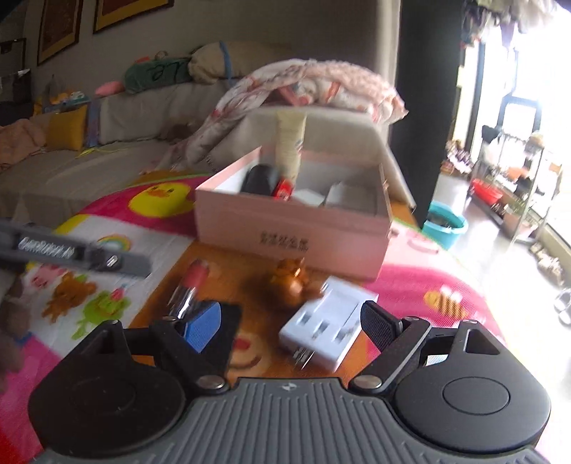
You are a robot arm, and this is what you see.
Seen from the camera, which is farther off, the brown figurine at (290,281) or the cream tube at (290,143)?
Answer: cream tube
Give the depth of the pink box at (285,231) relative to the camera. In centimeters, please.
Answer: 25.8
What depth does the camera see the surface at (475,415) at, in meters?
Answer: 0.038
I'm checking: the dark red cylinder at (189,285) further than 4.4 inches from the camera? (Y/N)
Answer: Y
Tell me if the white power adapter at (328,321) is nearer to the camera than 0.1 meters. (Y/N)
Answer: N
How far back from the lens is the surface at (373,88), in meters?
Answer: 0.467
